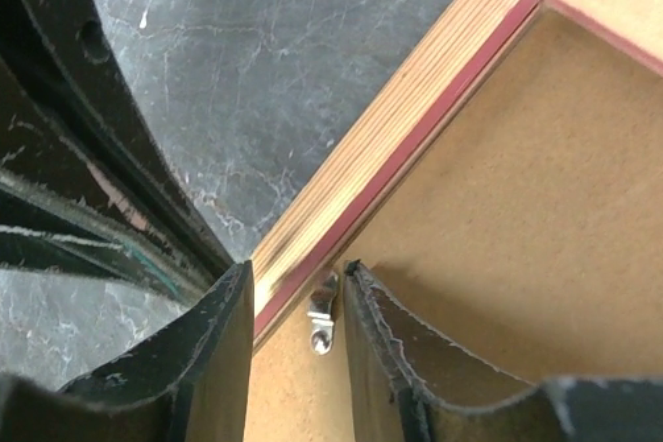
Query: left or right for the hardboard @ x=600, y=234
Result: right
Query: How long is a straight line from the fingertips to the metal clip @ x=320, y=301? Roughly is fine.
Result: ~1 cm
